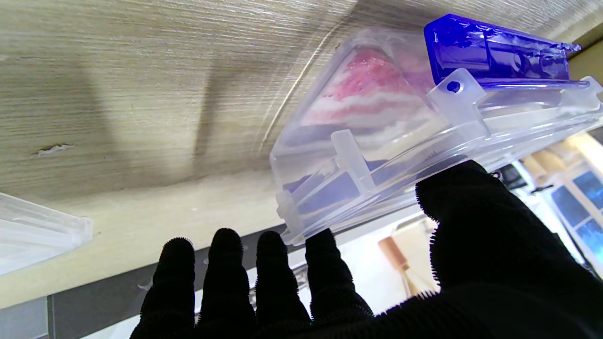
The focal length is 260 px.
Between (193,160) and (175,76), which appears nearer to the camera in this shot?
(175,76)

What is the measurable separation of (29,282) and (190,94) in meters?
0.323

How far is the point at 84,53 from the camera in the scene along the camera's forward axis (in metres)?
0.078

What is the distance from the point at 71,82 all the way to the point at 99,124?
25 millimetres

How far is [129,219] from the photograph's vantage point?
21.2cm

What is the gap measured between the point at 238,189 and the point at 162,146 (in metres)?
0.111

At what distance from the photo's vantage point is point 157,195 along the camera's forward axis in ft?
0.622

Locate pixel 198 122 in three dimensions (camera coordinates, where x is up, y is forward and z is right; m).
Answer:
(0.025, 0.129, -0.047)

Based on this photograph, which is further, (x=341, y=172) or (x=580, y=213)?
(x=580, y=213)

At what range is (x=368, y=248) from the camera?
0.638 metres

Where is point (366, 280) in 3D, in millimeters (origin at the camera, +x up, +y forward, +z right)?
(-256, 599, 173)

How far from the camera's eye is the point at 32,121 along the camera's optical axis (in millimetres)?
93

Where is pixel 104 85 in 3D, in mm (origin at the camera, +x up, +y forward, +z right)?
(30, 91, -67)

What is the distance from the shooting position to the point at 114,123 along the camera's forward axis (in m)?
0.109

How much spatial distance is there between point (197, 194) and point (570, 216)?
1706 mm

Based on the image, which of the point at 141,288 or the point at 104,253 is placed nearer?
the point at 104,253

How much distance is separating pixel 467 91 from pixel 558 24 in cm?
18.0

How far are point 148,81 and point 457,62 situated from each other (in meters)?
0.126

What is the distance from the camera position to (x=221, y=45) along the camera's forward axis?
0.094 meters

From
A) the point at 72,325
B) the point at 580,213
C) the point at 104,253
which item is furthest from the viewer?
the point at 580,213

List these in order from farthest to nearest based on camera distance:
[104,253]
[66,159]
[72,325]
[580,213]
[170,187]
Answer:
[580,213]
[72,325]
[104,253]
[170,187]
[66,159]

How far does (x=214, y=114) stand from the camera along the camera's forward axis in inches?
5.04

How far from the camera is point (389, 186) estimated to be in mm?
80
